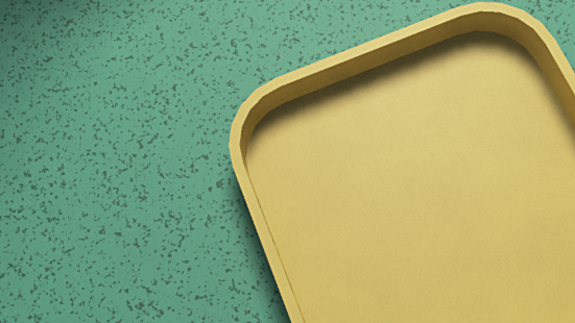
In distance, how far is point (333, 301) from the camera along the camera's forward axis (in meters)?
0.482

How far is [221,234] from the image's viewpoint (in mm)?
505

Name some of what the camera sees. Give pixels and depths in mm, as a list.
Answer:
- tray (449, 209): 492 mm

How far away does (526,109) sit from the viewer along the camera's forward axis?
50.7cm

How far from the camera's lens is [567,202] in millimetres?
486

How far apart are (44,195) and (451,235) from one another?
266 millimetres

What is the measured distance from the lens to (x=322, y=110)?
0.521m

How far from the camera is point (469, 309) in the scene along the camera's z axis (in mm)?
472

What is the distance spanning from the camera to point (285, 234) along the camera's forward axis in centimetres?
49.8

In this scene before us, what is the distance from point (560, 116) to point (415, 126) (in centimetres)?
9.3

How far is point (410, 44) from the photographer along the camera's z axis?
20.27 inches

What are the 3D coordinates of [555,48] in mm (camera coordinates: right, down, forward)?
(169, -71, 489)

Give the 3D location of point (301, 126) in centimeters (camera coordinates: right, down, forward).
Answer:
(0.9, -2.3, 51.9)
